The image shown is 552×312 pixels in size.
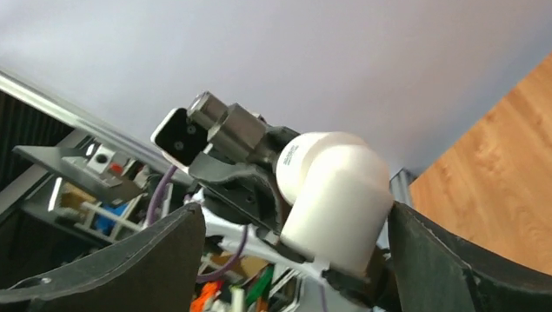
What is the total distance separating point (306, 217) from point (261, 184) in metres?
0.10

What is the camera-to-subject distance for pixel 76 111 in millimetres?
832

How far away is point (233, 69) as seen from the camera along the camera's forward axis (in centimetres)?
73.4

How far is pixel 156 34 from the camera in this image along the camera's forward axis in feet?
2.35

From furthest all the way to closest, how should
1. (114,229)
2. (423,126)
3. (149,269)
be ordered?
(114,229) > (423,126) > (149,269)

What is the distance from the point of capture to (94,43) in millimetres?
743

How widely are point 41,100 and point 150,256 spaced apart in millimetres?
840

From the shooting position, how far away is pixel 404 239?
11.8 centimetres

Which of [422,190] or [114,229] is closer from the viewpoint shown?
[422,190]

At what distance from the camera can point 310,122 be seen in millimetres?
775

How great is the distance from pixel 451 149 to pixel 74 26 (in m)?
0.75

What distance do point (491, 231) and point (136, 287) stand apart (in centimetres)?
53.4

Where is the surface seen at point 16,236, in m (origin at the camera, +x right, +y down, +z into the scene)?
(-2.678, 0.838, 3.961)

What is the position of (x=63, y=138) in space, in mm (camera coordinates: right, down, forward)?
(-2407, -196, 4371)

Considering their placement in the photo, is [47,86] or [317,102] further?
[47,86]

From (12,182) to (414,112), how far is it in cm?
432.1

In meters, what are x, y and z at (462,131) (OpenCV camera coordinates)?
(0.377, -0.049, 0.732)

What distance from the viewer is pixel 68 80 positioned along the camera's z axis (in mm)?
797

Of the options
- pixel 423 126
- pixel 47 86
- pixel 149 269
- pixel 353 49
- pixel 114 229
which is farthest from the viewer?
pixel 114 229

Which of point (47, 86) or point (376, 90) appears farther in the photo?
point (47, 86)

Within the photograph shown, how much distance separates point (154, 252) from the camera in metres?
0.10

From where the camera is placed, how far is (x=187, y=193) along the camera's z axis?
29.91 inches

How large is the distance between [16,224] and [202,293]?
2.03 metres
